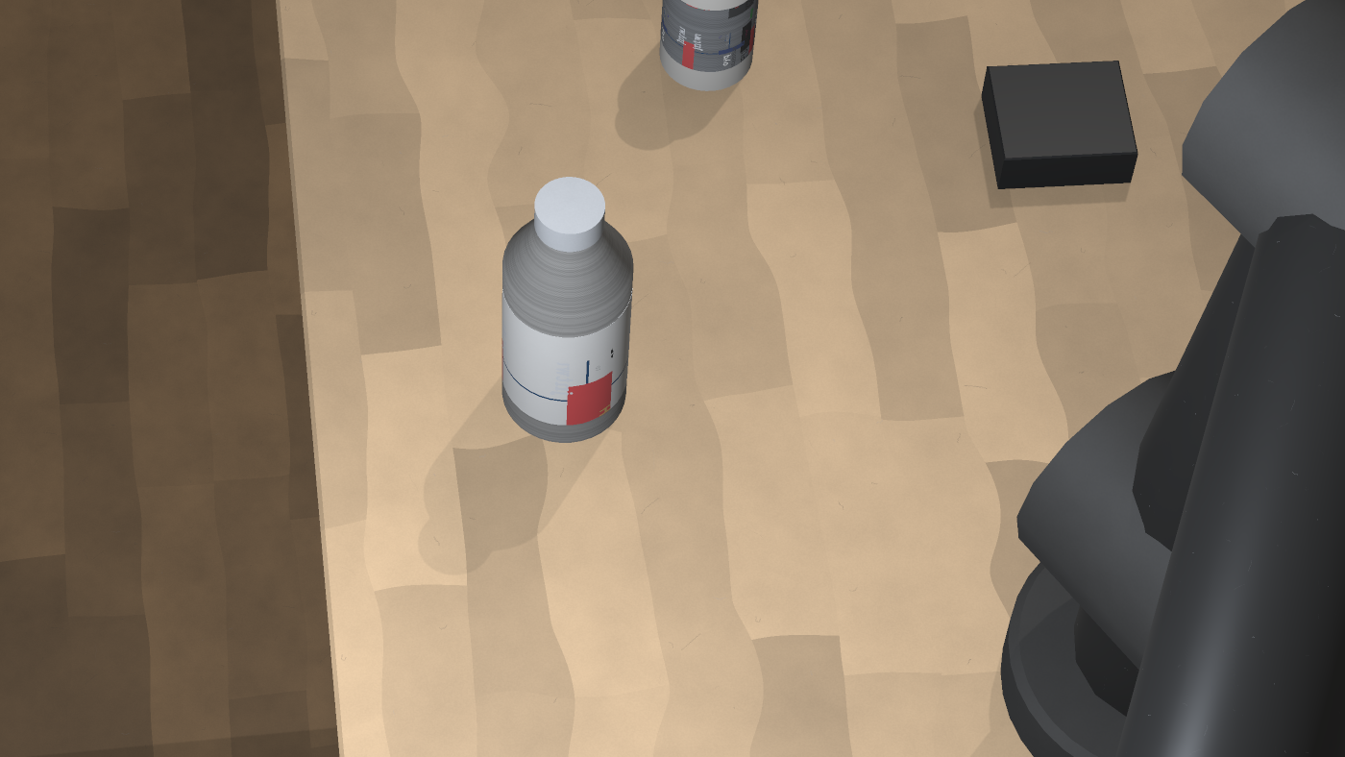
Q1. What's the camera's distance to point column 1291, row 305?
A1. Its depth is about 1.18 m.

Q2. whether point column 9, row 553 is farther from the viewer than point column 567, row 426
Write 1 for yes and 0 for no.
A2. 1

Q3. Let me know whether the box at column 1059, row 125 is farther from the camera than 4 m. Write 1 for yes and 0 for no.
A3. 0

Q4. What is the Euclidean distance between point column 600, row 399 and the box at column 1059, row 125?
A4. Straight line: 0.27 m.

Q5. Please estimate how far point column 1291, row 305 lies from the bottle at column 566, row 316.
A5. Just about 0.39 m.

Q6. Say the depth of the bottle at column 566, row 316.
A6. Depth: 1.46 m.

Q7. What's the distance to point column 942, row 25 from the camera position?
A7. It's 1.69 m away.

